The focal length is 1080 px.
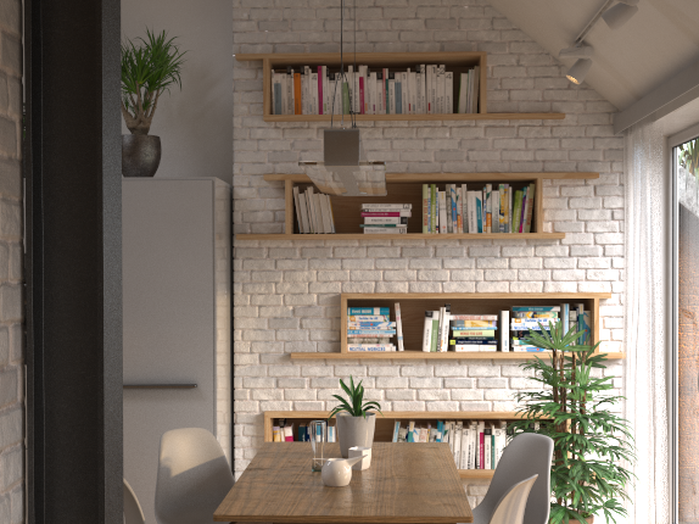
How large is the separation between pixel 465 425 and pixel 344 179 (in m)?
2.92

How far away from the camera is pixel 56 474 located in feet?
6.36

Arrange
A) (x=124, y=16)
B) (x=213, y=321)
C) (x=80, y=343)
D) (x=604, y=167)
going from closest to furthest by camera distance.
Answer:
1. (x=80, y=343)
2. (x=213, y=321)
3. (x=604, y=167)
4. (x=124, y=16)

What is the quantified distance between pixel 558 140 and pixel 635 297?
1047 mm

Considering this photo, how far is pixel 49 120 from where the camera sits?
194cm

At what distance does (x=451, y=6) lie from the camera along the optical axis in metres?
6.20

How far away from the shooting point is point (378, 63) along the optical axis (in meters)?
6.35

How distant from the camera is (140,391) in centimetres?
574

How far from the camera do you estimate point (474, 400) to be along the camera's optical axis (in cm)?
617

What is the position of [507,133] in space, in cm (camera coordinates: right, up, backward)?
(90, 73, -618)

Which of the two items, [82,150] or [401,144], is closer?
[82,150]

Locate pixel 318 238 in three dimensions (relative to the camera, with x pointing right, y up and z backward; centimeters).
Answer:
(-18, 13, -614)

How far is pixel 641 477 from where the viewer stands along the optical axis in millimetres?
5556

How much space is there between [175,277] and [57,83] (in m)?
3.84

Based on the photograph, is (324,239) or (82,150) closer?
(82,150)

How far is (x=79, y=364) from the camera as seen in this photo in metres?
1.94

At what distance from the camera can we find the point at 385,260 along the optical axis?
6196 millimetres

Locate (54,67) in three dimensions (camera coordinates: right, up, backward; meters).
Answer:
(-0.53, 0.35, -1.94)

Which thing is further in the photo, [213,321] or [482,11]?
[482,11]

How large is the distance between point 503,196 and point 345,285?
1041mm

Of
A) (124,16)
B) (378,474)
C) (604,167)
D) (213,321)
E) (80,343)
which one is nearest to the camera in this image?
(80,343)

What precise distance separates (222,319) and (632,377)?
87.7 inches

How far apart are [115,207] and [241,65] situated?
14.4 ft
